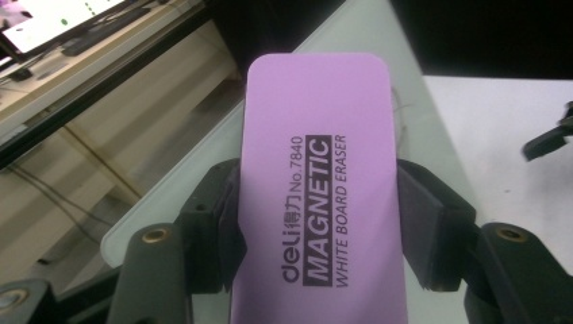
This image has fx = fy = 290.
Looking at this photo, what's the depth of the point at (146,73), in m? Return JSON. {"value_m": 1.399}
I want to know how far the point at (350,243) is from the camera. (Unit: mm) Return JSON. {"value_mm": 84}
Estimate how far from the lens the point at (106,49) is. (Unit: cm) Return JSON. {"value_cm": 126.3}
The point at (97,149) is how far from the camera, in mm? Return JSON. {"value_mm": 1282}
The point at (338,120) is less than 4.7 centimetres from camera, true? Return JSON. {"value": false}
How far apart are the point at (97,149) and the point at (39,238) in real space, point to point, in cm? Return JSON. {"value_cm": 40.6}
